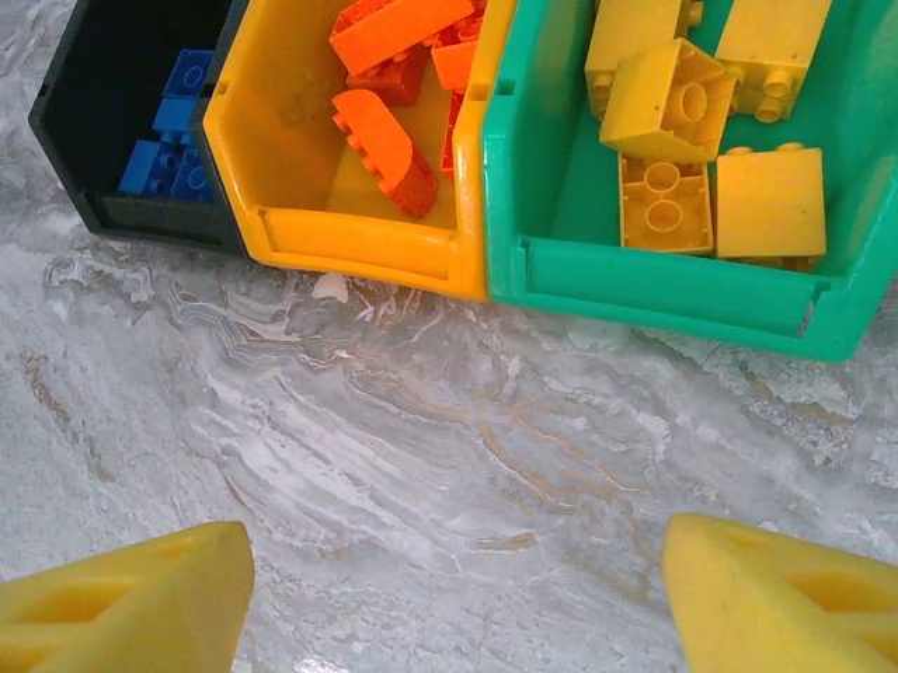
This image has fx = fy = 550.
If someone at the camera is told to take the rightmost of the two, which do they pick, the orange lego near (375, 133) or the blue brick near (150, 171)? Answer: the orange lego
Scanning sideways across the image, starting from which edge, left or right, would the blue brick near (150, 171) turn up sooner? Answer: left
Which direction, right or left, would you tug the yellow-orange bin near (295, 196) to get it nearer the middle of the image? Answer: right
